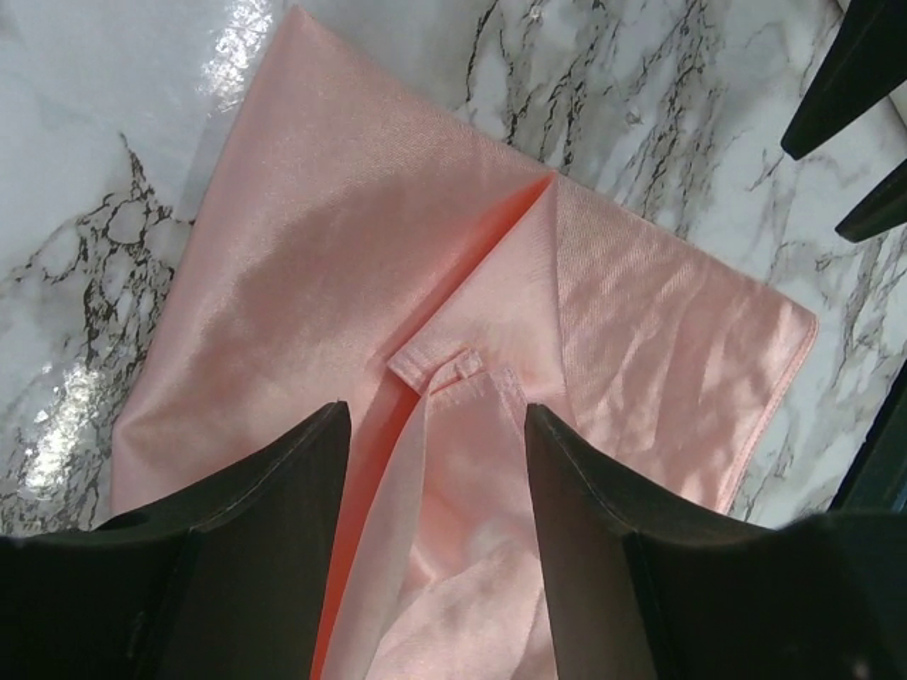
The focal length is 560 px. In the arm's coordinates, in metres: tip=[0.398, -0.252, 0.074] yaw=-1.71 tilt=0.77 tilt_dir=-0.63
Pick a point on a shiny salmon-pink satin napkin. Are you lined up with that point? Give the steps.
Shiny salmon-pink satin napkin: at (389, 262)
Where the gripper would land, going straight down: (378, 371)
Gap right in the image ≈ 0.005 m
Gap up in the image ≈ 0.038 m
Image right, in the arm's axes = (cos(yaw), sin(yaw)) = (cos(-1.71), sin(-1.71)) = (-0.139, -0.990)
Image up, in the arm's axes = (-sin(yaw), cos(yaw)) = (0.990, -0.139)
Move = gap right * image right + gap up * image up = 0.005 * (-0.139, -0.990) + 0.038 * (0.990, -0.139) = (0.037, -0.010) m
Target = tip + move = (0.398, -0.252) + (0.037, -0.010) = (0.435, -0.262) m
Distance to move = sqrt(0.037^2 + (-0.010)^2) = 0.038 m
Lined up (within 0.02 m)? 0.038 >= 0.02, so no
